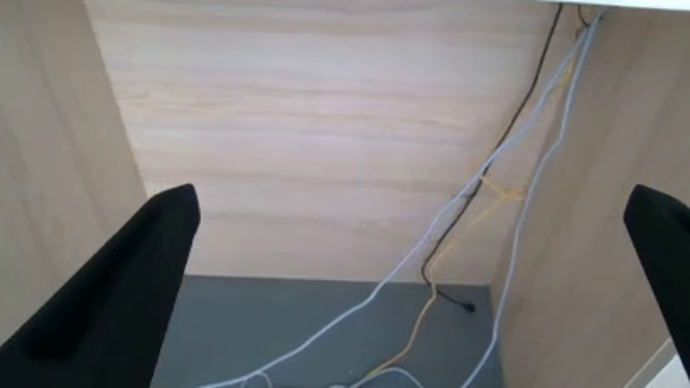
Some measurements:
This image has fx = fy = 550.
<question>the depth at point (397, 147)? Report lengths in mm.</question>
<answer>1036 mm</answer>
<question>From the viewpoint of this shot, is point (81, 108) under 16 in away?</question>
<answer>no</answer>
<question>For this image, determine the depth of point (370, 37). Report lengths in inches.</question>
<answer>34.9 in</answer>
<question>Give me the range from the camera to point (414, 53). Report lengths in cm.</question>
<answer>90.1 cm</answer>
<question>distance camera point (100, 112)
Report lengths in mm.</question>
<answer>938 mm</answer>
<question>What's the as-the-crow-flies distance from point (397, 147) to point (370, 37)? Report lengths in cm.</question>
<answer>22.3 cm</answer>
